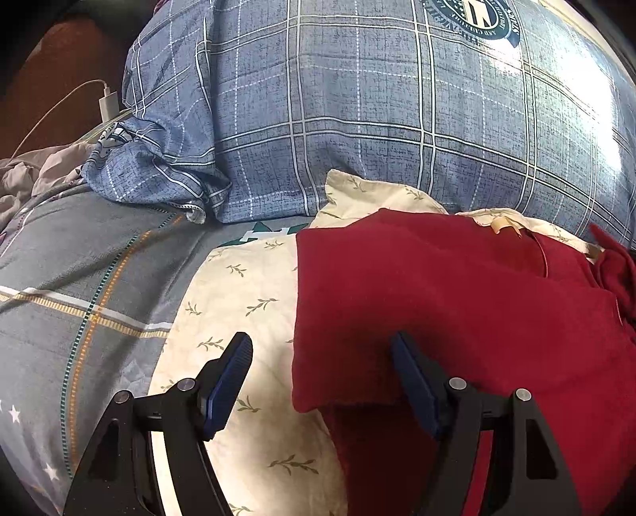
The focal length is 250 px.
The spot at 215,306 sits 0.199 m from the camera.
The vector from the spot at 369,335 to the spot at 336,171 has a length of 0.202 m.
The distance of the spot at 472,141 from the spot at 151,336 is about 0.408 m.
